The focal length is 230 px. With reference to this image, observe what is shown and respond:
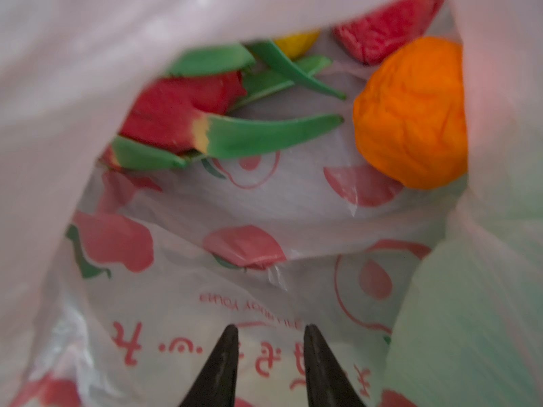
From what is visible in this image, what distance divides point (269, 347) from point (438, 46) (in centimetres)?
16.7

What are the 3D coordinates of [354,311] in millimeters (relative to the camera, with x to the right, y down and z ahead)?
(52, 63, 141)

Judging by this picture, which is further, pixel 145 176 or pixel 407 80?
pixel 145 176

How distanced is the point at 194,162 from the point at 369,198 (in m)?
0.12

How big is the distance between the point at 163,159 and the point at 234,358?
0.12 metres

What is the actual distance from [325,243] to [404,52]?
98mm

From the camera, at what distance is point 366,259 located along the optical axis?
14.2 centimetres

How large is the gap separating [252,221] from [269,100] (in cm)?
8.2

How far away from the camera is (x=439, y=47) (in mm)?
94

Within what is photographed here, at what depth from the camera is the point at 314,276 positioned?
0.478 ft

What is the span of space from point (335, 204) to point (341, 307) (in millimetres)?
61

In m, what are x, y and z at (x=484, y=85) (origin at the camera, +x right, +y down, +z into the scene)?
(0.076, -0.039, 0.080)

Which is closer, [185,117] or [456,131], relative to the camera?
[456,131]

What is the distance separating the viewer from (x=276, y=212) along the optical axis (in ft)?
0.51

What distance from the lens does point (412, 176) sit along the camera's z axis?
0.11m

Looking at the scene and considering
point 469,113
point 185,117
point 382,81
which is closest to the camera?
point 469,113

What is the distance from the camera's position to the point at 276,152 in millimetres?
160

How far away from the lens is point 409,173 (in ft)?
0.37

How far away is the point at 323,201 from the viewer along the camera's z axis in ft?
0.50

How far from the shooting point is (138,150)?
0.14m

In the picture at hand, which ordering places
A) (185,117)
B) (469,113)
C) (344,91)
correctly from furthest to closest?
(344,91) → (185,117) → (469,113)

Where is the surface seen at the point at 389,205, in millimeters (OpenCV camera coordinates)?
(77, 1, 147)
